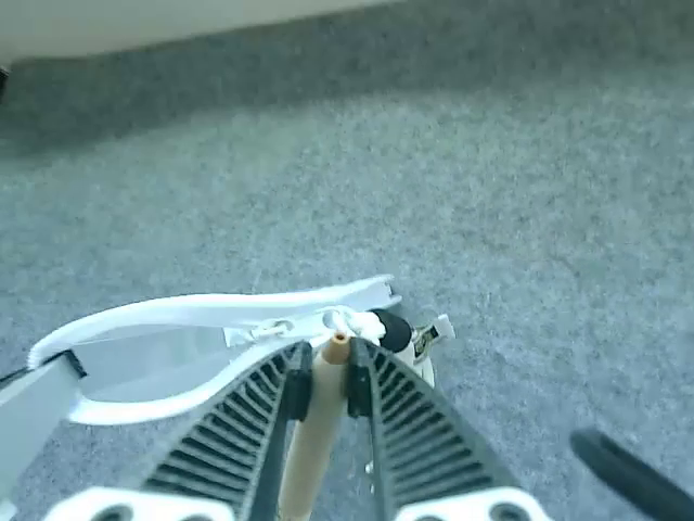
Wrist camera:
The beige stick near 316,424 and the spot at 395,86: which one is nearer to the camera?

the beige stick near 316,424

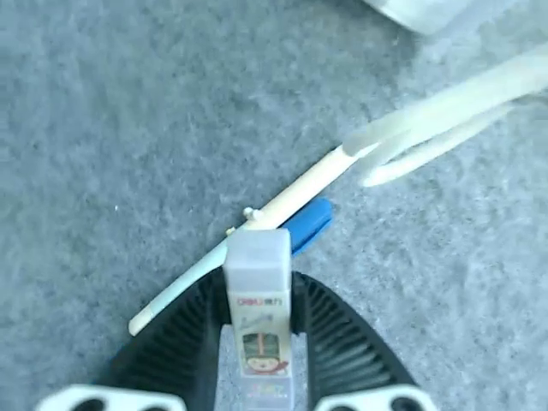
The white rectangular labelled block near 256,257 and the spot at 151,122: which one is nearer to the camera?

the white rectangular labelled block near 256,257

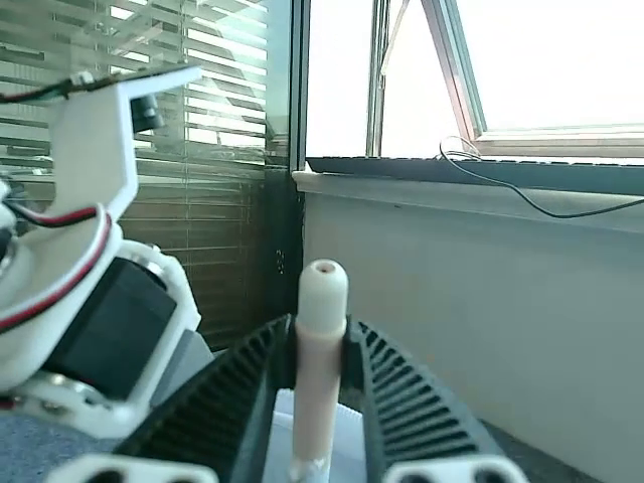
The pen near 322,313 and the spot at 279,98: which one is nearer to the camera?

the pen near 322,313

